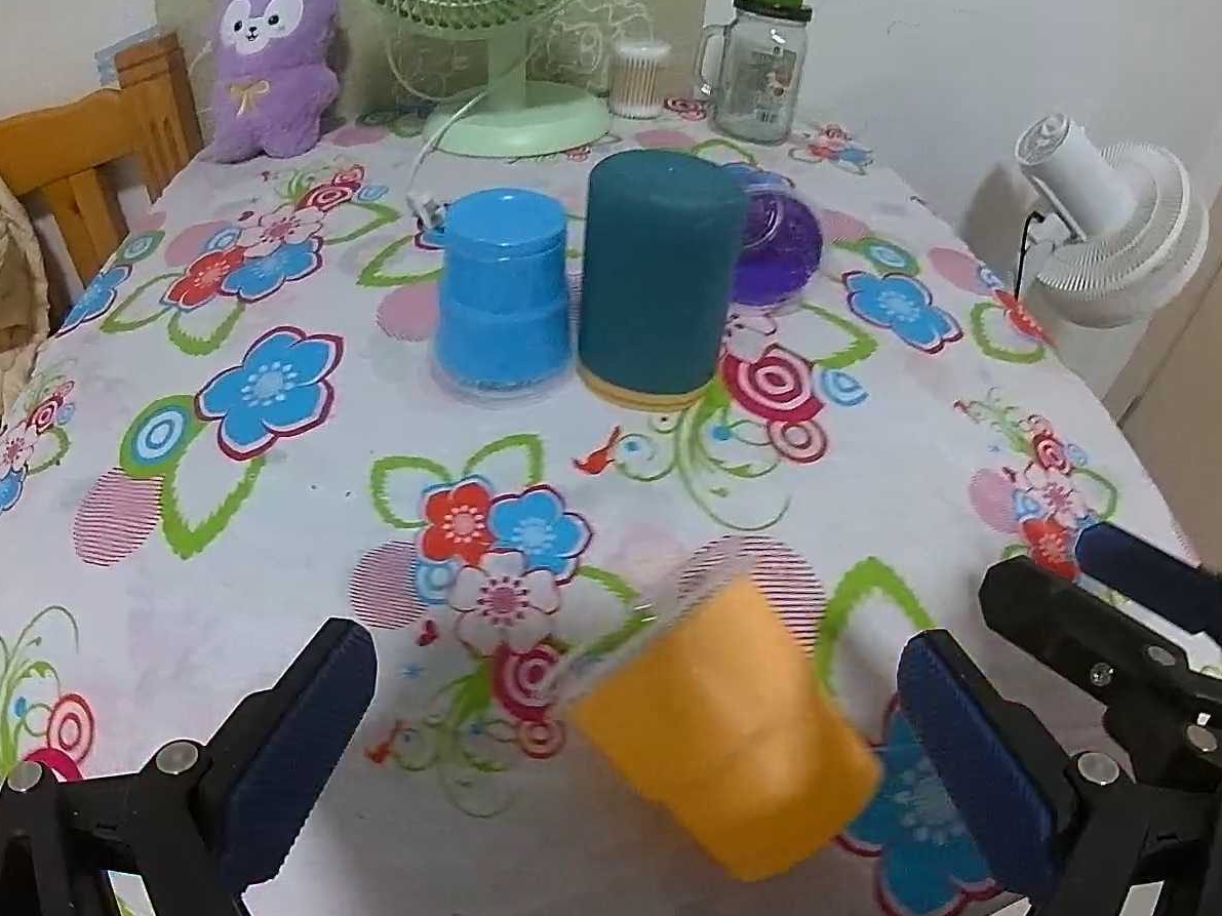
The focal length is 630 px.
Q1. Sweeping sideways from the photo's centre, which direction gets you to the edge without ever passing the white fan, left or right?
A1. left

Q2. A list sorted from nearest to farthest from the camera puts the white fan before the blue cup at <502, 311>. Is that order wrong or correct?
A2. wrong

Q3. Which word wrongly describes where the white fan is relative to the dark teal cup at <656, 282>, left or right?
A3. left

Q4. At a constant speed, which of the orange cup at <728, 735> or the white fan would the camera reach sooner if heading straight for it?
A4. the orange cup

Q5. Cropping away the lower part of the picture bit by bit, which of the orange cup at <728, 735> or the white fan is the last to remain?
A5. the white fan

